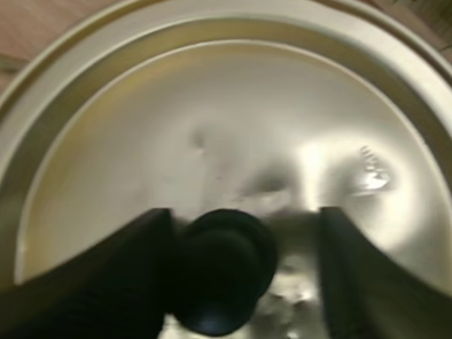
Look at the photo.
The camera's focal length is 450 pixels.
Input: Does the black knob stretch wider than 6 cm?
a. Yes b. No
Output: b
